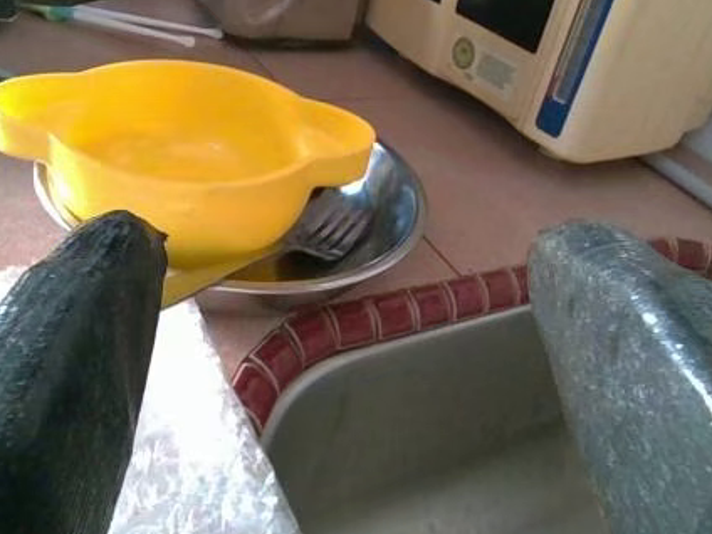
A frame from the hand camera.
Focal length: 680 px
true distance pixel (256, 449) to pixel (556, 195) = 26.9 cm
true distance pixel (655, 187) to pixel (492, 408) = 17.8 cm
true distance pixel (316, 267) to pixel (630, 474) = 20.7 cm
